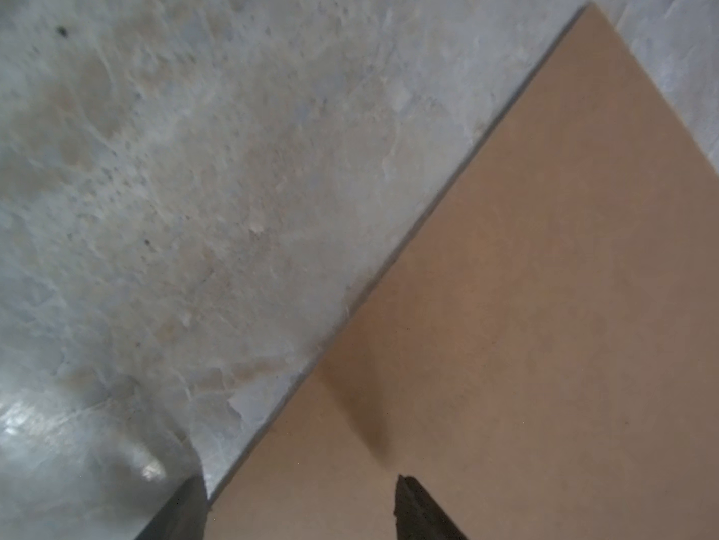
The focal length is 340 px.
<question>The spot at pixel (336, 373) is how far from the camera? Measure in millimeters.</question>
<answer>97 millimeters.</answer>
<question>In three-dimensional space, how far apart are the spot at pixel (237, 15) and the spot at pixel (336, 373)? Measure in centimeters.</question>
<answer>8.4 centimeters.</answer>
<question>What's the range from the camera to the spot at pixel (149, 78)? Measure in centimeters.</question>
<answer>6.5 centimeters.</answer>
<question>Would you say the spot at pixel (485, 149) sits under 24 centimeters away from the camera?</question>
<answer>Yes.</answer>
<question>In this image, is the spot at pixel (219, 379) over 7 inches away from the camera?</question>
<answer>No.</answer>
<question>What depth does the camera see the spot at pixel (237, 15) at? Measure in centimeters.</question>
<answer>7.2 centimeters.</answer>
